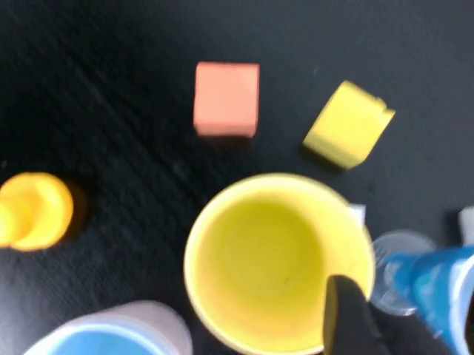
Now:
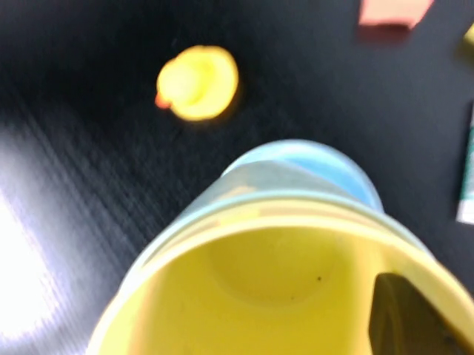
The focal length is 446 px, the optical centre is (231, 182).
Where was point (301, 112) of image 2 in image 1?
[147, 229]
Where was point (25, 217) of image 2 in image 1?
out of view
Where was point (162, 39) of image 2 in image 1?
out of view
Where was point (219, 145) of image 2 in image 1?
[62, 272]
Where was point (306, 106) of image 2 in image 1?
[152, 223]
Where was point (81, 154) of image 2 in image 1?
out of view
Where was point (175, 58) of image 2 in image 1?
[5, 180]
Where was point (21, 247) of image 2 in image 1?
out of view
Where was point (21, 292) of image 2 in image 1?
out of view
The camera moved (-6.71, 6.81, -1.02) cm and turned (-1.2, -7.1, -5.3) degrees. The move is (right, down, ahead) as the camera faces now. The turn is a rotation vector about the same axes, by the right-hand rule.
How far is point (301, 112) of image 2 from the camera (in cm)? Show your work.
Match in image 1: (147, 229)
Lens distortion: small
With the camera's turn undone = (147, 229) rotated by (1.2, 7.1, 5.3) degrees = (200, 214)
Shift in y = 214 - 112 = 102 px
Pixels from centre = 214 - 182 = 32 px
Depth = (focal length × move down - pixels from centre × move ahead) / shift = (446 × 6.81 - 32 × (-1.02)) / 102 = (3037.26 - (-32.64)) / 102 = 3069.9 / 102 = 30.1 cm
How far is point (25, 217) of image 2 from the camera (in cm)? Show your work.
Match in image 1: out of view, so can't triangulate
Depth by eye ≈ 32.4 cm
